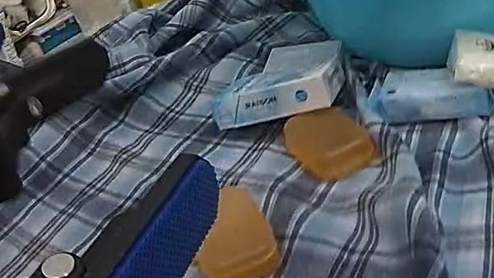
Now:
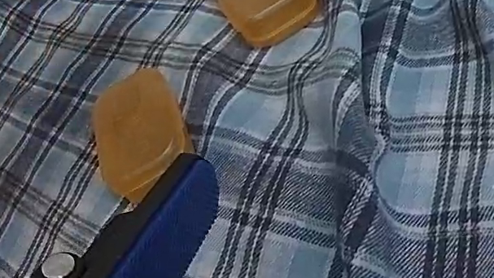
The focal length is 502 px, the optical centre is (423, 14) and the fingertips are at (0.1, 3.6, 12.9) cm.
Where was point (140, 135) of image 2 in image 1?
[231, 234]
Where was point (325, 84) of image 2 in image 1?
[397, 200]
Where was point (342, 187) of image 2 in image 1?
[419, 265]
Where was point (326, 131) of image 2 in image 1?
[399, 233]
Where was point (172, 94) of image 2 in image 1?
[257, 208]
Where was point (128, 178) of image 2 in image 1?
[224, 266]
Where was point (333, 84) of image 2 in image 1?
[405, 198]
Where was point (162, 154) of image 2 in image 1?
[255, 250]
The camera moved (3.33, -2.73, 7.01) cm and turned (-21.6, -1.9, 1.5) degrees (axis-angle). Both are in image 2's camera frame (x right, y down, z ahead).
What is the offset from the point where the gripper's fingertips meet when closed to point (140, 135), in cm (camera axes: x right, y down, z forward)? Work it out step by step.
In image 1: (231, 234)
Lens distortion: too large to triangulate
Depth by eye ≈ 18.1 cm
Right of the camera ≈ -11.8 cm
Down from the camera ≈ 5.0 cm
From the fingertips = (right, down, depth) - fingertips = (-11.8, 5.0, 18.1) - (0.1, 3.6, 12.9) = (-11.9, 1.4, 5.2) cm
Between the fingers? no
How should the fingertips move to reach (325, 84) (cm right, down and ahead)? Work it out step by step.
In image 1: (397, 200)
Lens distortion: small
Corrected for the turn = (397, 200) rotated by (21.6, 1.9, -1.5) degrees = (417, 3)
Shift in x = 417 - 325 = 92 px
Pixels from centre = 417 - 423 = -6 px
Depth = (focal length · move right - pixels from centre · move ahead) / shift = (502 · 3.33 - (-6) · 7.01) / 92 = (1671.66 - (-42.06)) / 92 = 1713.72 / 92 = 18.6 cm
Right of the camera = (x - centre x) · depth / focal length = (325 - 423) · 18.6 / 502 = -3.6 cm
Down from the camera = (y - centre y) · depth / focal length = (84 - 14) · 18.6 / 502 = 2.6 cm
From the fingertips = (right, down, depth) - fingertips = (-3.6, 2.6, 18.6) - (0.1, 3.6, 12.9) = (-3.7, -1.0, 5.7) cm
Between the fingers? no
